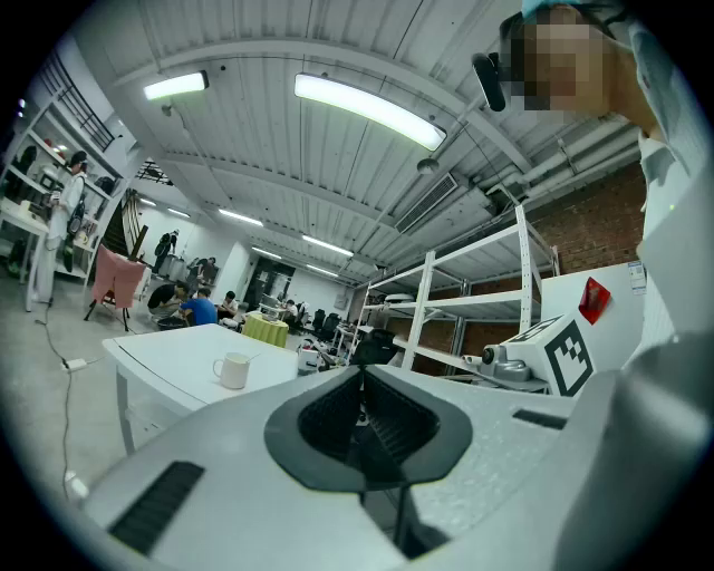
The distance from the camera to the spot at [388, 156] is 1.71 metres.
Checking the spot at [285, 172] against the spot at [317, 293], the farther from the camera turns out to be the spot at [317, 293].
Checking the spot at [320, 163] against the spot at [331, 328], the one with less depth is the spot at [320, 163].
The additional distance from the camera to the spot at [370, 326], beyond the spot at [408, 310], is 1.52 metres.
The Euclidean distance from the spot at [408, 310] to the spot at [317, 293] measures 3.64 metres.
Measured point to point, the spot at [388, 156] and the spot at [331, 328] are 4.49 metres apart.
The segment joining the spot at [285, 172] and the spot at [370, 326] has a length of 3.53 metres.
